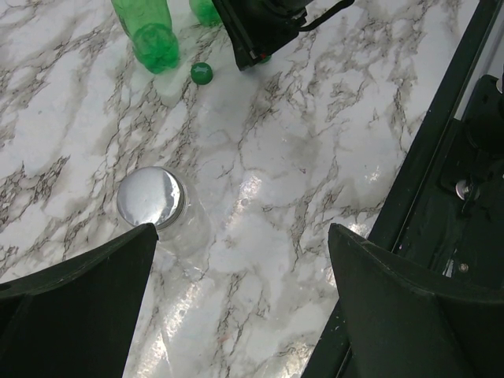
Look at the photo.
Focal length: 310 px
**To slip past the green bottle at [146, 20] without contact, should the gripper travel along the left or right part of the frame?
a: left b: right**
b

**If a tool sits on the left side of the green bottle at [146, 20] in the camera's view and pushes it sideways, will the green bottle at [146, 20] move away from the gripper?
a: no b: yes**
a

